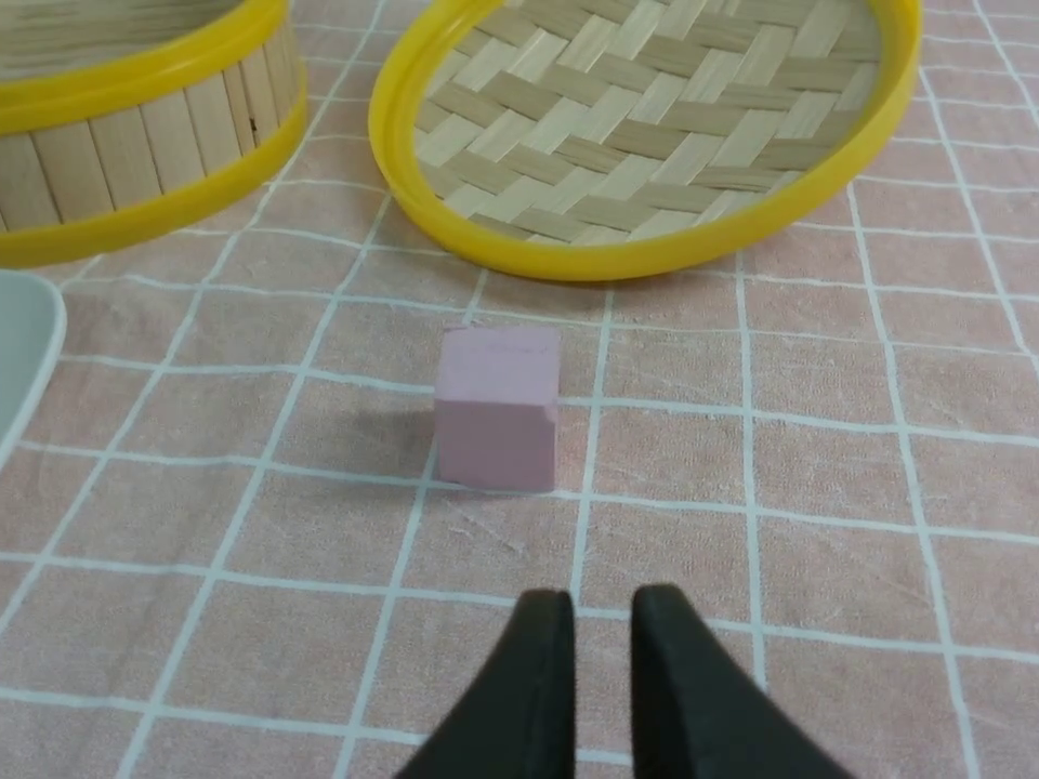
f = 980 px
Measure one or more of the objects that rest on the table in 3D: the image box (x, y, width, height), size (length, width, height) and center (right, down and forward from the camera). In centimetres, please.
pink cube: [434, 327, 126, 165], [3.4, 3.3, 3.6], [-0.5, 0.7, 29.0] cm

